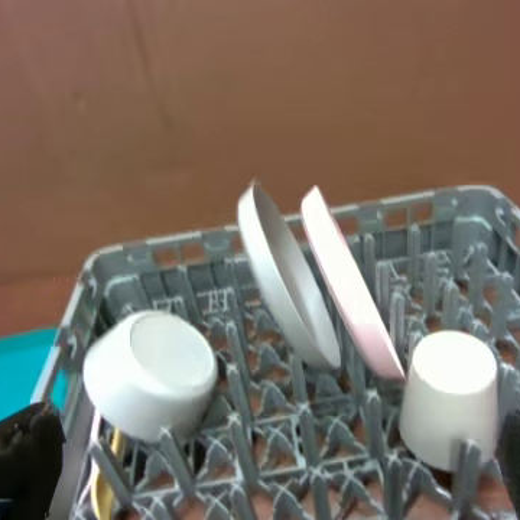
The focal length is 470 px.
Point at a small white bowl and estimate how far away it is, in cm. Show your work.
Location: (150, 363)
Edge pixels: (93, 346), (208, 404)
Size in the image = sqrt((208 - 93)^2 + (404 - 346)^2) = 129 px
Actual size: about 10.7 cm
Distance = focal length * actual size / size in the image = 470 * 10.7 / 129 = 39.0 cm
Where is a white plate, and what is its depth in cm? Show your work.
Location: (282, 275)
Edge pixels: (244, 192), (325, 367)
Size in the image = sqrt((325 - 244)^2 + (367 - 192)^2) = 193 px
Actual size: about 15.5 cm
Distance = focal length * actual size / size in the image = 470 * 15.5 / 193 = 37.7 cm
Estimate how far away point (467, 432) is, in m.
0.323
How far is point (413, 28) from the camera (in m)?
0.547
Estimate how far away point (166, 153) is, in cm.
62.0
